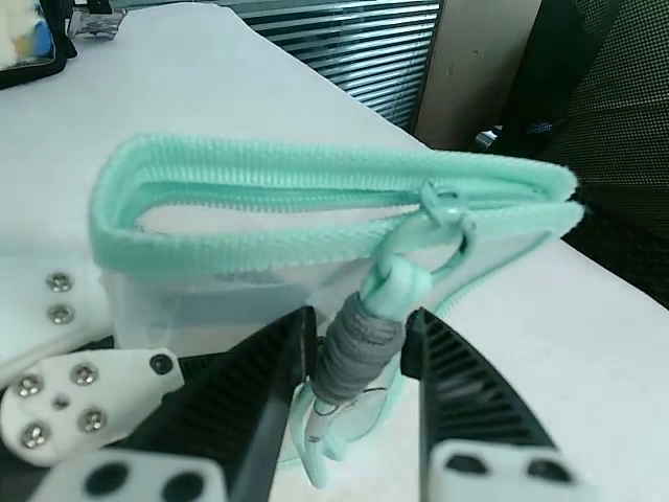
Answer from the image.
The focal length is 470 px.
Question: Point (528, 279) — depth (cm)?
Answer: 42.9

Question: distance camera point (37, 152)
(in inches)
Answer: 16.5

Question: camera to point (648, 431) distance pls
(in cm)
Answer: 33.7

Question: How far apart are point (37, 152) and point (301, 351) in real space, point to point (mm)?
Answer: 412

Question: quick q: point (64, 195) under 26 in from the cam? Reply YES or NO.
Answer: YES.

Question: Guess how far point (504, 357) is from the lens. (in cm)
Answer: 36.0

